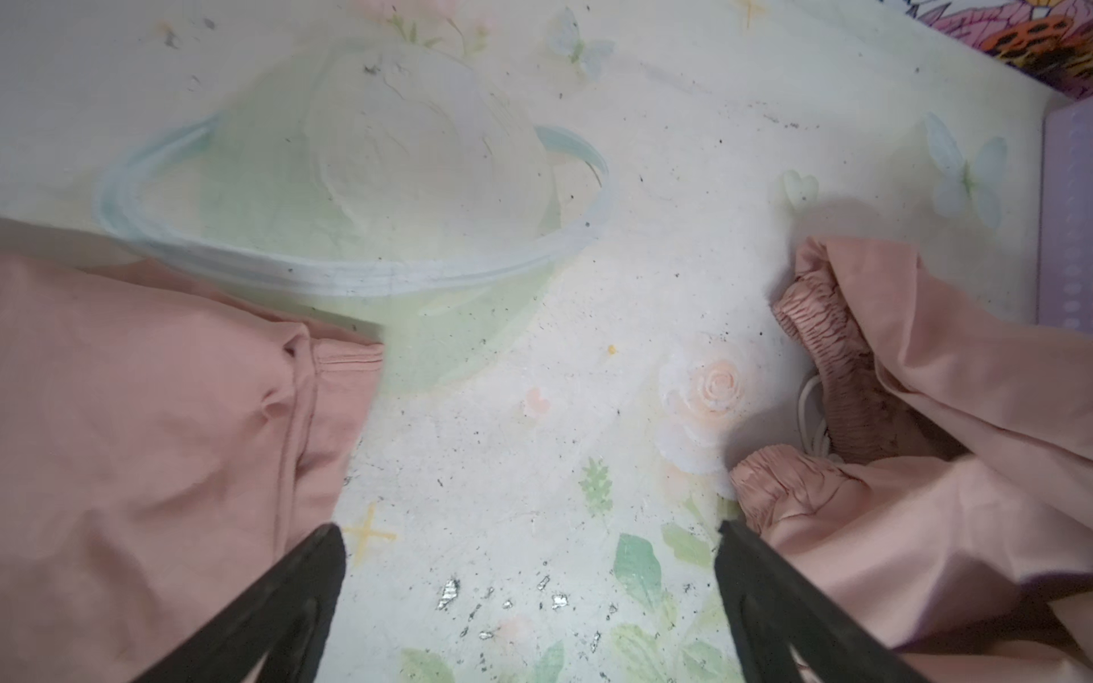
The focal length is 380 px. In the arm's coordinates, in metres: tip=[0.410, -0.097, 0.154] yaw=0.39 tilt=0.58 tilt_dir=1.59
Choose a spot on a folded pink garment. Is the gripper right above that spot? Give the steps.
Folded pink garment: pixel (148, 443)
Spot straight below the gripper: (475, 436)
Gap right in the image: about -0.146 m
Gap up in the image: about 0.009 m
Image right, in the arm's axes = (cos(yaw), sin(yaw)) = (cos(0.39), sin(0.39)) = (0.925, 0.380)
Image up, in the arm's axes = (-sin(yaw), cos(yaw)) = (-0.380, 0.925)
Move = gap right * image right + gap up * image up = -0.146 * (0.925, 0.380) + 0.009 * (-0.380, 0.925) = (-0.138, -0.047) m
Target = tip + move = (0.410, -0.097) + (-0.138, -0.047) = (0.272, -0.144) m
Length of the move = sqrt((-0.138)^2 + (-0.047)^2) = 0.146 m
Lined up (within 0.02 m)? 0.146 >= 0.02, so no
